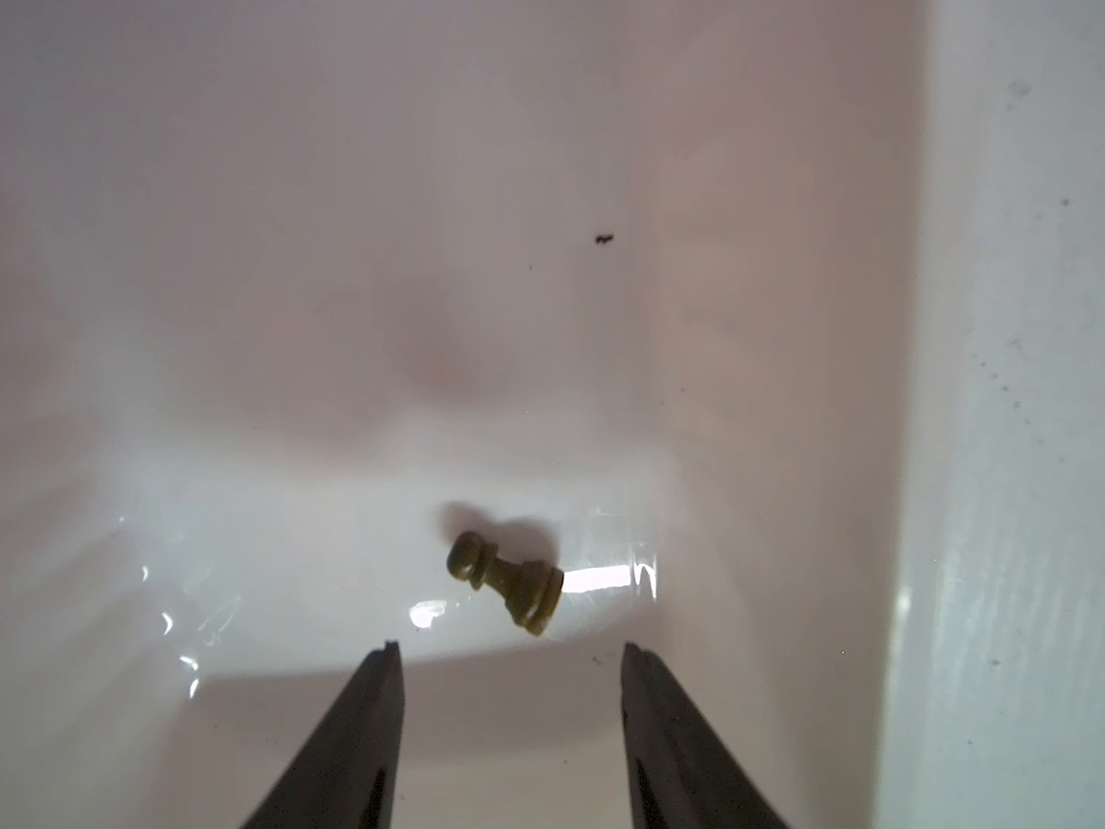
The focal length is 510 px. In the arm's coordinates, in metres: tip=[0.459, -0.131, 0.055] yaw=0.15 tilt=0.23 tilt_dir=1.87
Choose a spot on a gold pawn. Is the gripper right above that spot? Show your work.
Gold pawn: at (532, 581)
Spot straight below the gripper: (511, 577)
Error right in the image ≈ 0.005 m
Error up in the image ≈ -0.001 m
Image right, in the arm's axes = (cos(yaw), sin(yaw)) = (cos(0.15), sin(0.15)) = (0.989, 0.149)
Image up, in the arm's axes = (-sin(yaw), cos(yaw)) = (-0.149, 0.989)
Move = error right × image right + error up × image up = 0.005 × (0.989, 0.149) + (-0.001) × (-0.149, 0.989) = (0.005, 0.000) m
Target = tip + move = (0.459, -0.131) + (0.005, 0.000) = (0.464, -0.131) m
Length of the move = √(0.005² + 0.000²) = 0.005 m
Lined up (within 0.02 m)? 0.005 < 0.02, so yes
